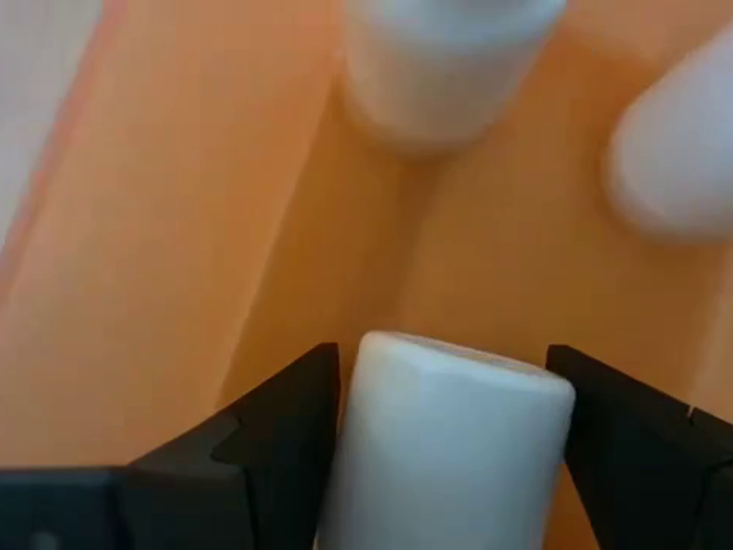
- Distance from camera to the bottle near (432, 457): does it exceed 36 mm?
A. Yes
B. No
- A. Yes
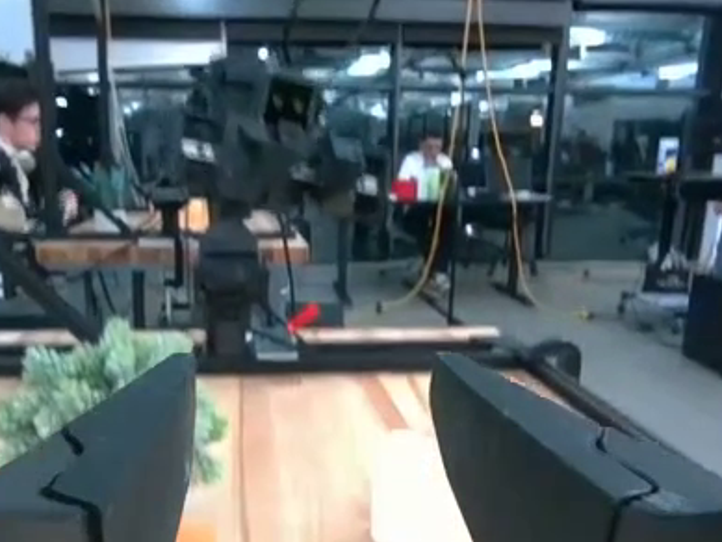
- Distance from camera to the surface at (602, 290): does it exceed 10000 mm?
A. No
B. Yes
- A. No
